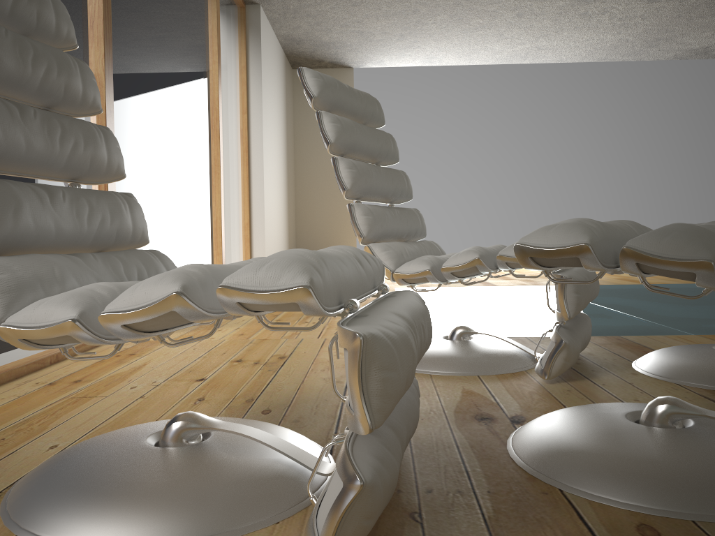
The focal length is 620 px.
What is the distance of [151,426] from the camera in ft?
3.86

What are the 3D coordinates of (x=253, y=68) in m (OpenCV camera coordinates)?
(-0.91, -1.58, 5.41)

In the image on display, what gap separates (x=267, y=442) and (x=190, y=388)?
2.44 ft

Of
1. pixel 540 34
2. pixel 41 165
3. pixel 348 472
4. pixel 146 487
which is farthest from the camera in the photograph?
pixel 540 34

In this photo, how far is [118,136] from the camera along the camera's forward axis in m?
2.70

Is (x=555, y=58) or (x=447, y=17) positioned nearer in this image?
(x=447, y=17)

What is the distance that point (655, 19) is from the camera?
5.94 meters

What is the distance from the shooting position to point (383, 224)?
78.9 inches

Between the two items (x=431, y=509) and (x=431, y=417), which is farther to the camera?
(x=431, y=417)

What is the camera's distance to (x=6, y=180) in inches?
39.6

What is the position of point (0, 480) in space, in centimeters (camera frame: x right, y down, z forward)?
(-62, 40, 107)

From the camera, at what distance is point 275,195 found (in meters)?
6.05

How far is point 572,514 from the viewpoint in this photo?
91cm

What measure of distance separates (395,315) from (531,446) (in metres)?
0.41

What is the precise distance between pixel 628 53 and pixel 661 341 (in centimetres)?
574

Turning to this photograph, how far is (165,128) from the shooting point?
333 centimetres

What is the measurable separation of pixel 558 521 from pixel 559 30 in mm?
6180

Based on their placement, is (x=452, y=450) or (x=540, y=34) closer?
(x=452, y=450)

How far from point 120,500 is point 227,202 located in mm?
3947

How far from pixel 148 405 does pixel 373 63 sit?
20.9 ft

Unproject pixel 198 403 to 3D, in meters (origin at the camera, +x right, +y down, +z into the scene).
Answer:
(-0.40, 0.39, 1.56)

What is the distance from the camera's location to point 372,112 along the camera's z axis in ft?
7.68

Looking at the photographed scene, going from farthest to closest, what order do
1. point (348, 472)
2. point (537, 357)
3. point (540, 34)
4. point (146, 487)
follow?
point (540, 34) → point (537, 357) → point (146, 487) → point (348, 472)
